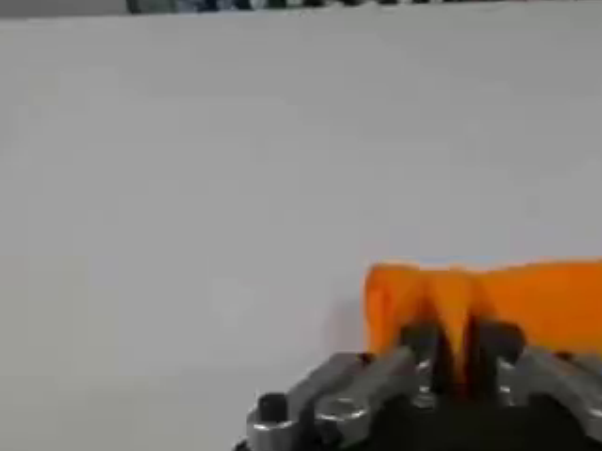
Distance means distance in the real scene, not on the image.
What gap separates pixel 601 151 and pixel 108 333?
27.3cm

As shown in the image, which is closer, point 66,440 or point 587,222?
point 66,440

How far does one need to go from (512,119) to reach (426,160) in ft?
0.252

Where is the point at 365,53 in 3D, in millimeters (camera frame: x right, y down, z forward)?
(51, -136, 483)

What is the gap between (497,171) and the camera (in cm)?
33.0

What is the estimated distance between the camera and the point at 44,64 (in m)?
0.507

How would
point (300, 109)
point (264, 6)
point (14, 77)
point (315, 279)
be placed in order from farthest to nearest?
1. point (264, 6)
2. point (14, 77)
3. point (300, 109)
4. point (315, 279)

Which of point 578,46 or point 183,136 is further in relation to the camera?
point 578,46

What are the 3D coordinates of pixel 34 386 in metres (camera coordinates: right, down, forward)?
(-0.092, 0.057, 0.246)

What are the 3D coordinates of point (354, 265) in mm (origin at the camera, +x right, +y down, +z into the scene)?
(25, 18, 280)

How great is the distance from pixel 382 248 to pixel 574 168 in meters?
0.128

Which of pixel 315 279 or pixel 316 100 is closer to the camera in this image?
pixel 315 279

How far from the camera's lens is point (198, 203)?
13.08 inches

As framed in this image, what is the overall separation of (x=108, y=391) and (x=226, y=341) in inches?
1.71

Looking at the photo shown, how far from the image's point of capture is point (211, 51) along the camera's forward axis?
1.657 feet

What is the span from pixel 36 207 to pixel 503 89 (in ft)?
0.961

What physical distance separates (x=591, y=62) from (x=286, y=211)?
0.937 feet

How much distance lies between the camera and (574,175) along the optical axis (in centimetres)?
32.0

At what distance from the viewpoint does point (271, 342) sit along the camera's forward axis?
0.249 meters

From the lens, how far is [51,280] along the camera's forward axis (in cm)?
29.3

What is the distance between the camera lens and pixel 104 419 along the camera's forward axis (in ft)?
0.755

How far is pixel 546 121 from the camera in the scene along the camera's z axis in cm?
37.4

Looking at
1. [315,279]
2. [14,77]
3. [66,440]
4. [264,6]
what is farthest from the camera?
[264,6]
